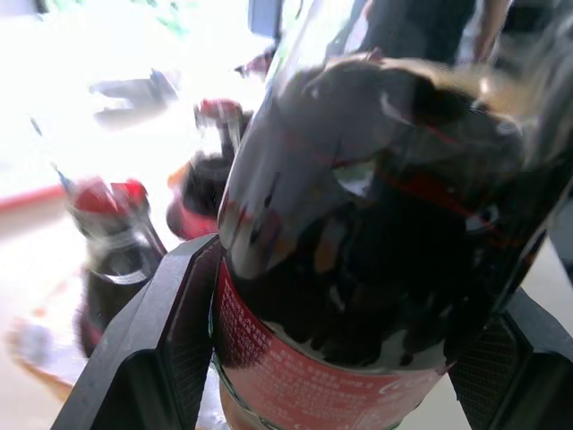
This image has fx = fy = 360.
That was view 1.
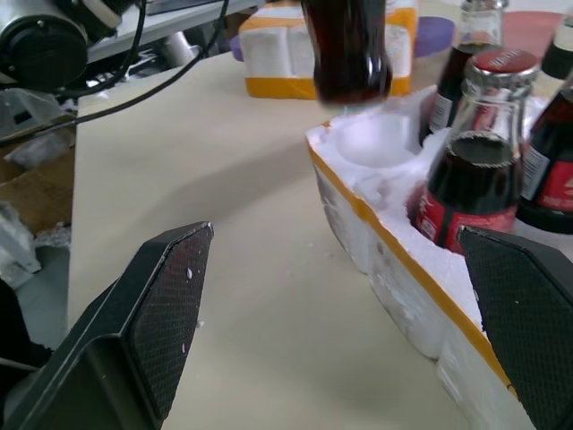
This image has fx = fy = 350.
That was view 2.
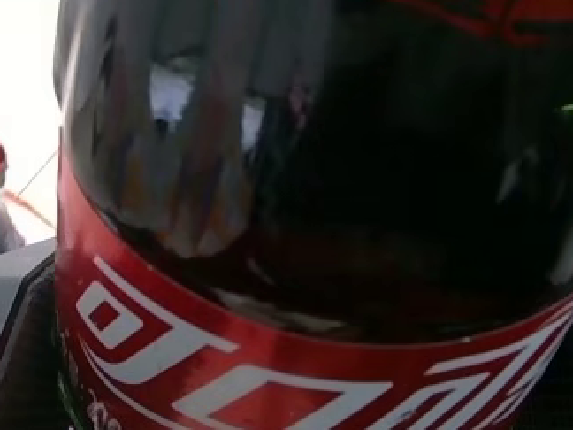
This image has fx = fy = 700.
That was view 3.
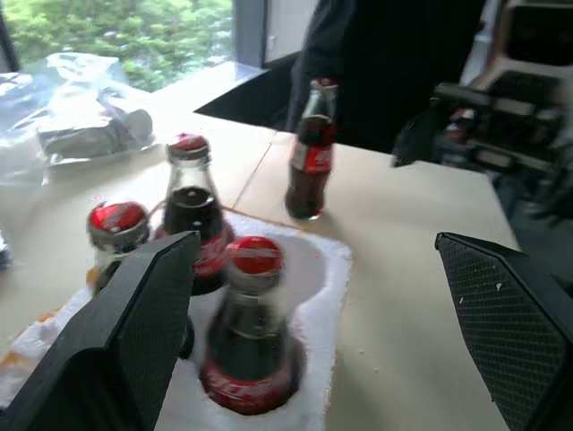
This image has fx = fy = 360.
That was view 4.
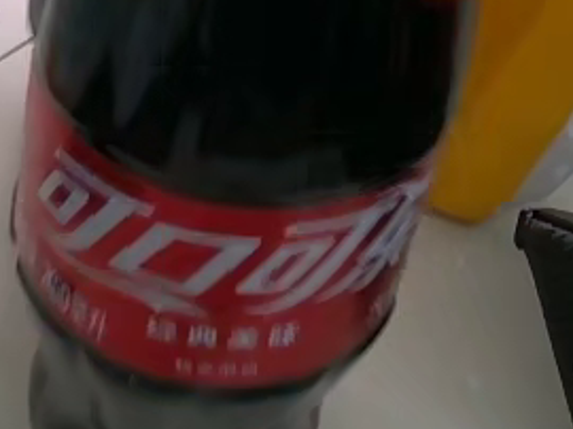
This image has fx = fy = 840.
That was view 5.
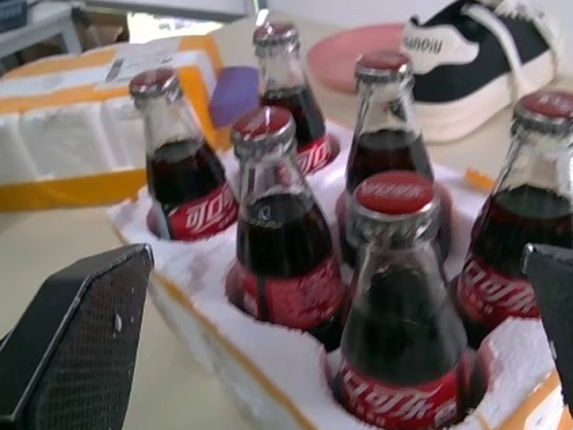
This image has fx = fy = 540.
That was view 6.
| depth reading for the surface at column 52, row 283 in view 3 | 8 cm. |
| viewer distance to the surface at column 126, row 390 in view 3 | 6 cm. |
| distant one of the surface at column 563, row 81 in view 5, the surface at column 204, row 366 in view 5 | The surface at column 563, row 81 in view 5. |
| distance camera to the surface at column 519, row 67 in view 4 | 21 cm. |
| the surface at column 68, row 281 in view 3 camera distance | 6 cm. |
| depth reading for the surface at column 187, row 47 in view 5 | 8 cm. |
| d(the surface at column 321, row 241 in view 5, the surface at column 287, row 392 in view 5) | 3 cm. |
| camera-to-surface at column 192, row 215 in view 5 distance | 9 cm. |
